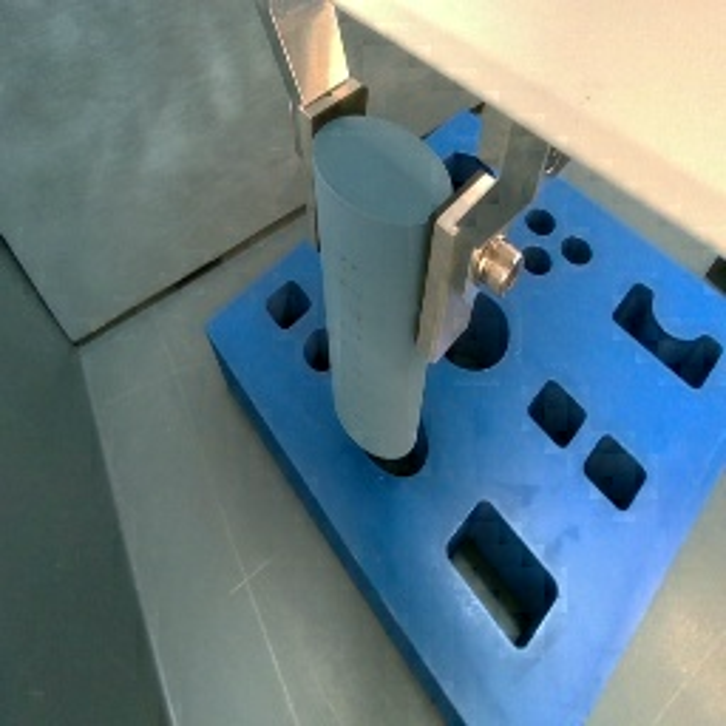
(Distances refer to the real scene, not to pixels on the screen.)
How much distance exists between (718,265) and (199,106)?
15.08 inches

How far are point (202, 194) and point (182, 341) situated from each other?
8.6 cm

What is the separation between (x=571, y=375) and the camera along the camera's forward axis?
0.766ft

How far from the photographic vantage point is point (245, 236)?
34.8cm

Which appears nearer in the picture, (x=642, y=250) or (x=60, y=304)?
(x=642, y=250)

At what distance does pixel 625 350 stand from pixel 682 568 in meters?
0.093

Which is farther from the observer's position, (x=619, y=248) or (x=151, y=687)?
(x=619, y=248)

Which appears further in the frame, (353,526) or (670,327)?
(670,327)

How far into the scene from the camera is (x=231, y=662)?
228 mm

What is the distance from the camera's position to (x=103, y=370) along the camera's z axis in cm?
30.8

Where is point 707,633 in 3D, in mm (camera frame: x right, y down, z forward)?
(179, 102, 224)

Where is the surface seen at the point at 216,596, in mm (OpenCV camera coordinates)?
(-75, 95, 241)

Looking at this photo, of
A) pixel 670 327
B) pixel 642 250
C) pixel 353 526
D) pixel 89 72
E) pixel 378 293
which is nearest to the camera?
pixel 378 293

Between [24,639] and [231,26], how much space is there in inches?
12.23

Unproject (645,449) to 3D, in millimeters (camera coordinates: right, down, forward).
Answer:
(141, 30, 214)

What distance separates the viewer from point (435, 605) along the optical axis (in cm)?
18.8

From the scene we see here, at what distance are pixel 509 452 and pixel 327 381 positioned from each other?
9.6 centimetres

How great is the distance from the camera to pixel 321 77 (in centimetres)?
12.6

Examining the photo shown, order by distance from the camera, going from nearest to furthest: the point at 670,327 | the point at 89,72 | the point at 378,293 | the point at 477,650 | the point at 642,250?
the point at 378,293 → the point at 477,650 → the point at 670,327 → the point at 642,250 → the point at 89,72

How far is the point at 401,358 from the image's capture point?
0.143 meters

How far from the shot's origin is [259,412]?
234 millimetres

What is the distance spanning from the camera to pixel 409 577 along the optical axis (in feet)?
0.637

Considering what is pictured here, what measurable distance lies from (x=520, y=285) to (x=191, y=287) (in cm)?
23.5
